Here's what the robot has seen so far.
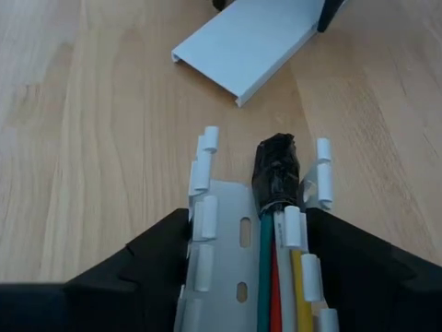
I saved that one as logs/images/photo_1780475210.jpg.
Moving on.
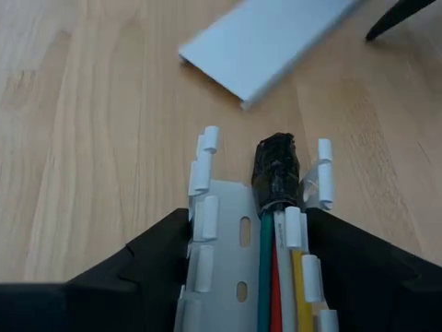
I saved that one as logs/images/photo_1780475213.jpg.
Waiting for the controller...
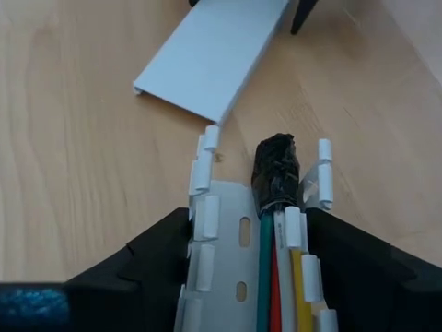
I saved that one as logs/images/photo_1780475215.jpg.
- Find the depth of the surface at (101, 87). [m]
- 0.153 m
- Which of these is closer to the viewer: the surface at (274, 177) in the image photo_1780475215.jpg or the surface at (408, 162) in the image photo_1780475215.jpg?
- the surface at (274, 177) in the image photo_1780475215.jpg
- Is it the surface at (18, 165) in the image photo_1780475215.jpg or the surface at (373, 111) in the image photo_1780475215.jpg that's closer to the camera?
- the surface at (18, 165) in the image photo_1780475215.jpg
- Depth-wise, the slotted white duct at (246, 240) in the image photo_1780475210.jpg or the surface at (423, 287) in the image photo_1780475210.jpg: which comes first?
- the surface at (423, 287) in the image photo_1780475210.jpg
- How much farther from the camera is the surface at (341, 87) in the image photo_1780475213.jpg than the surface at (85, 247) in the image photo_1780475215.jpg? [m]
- 0.044 m
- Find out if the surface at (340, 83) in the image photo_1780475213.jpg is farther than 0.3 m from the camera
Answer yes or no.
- no
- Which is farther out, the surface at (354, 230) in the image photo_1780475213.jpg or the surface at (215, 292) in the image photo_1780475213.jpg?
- the surface at (215, 292) in the image photo_1780475213.jpg
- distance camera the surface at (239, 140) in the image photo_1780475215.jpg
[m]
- 0.145 m
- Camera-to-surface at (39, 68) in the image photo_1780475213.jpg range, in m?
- 0.157 m
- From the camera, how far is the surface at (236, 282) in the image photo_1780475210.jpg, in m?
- 0.117 m
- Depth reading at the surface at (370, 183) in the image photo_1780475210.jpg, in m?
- 0.137 m
